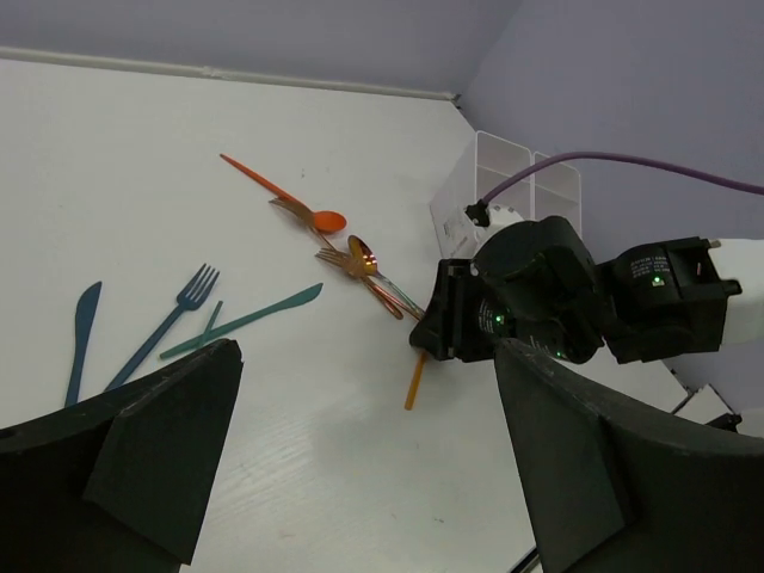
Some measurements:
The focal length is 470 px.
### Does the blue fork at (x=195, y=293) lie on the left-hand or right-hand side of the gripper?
left

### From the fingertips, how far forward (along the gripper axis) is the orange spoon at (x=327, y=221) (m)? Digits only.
0.339

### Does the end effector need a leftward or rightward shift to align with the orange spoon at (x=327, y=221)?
left

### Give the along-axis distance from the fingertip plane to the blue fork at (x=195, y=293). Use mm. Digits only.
196

